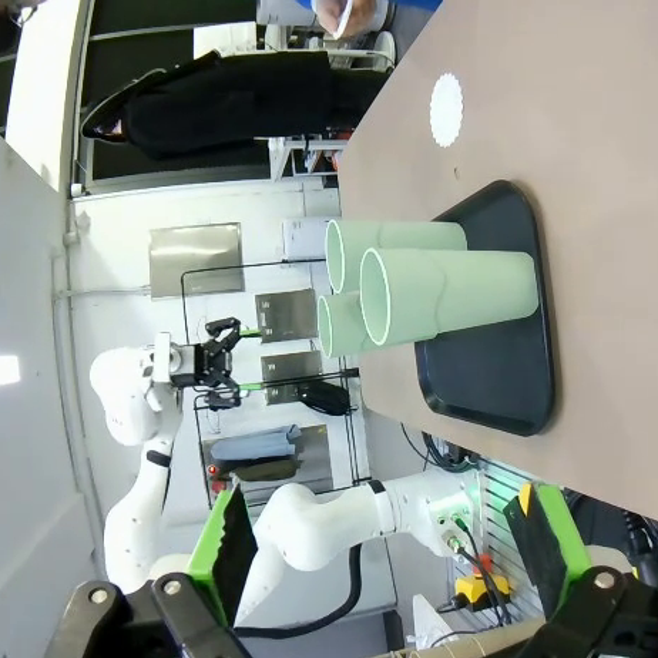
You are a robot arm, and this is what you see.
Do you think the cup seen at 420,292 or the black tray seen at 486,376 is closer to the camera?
cup

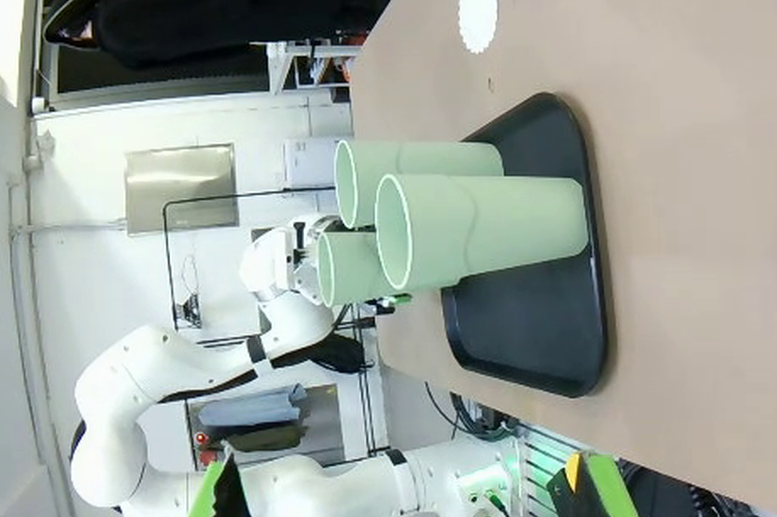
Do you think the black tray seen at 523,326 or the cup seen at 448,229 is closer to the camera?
cup

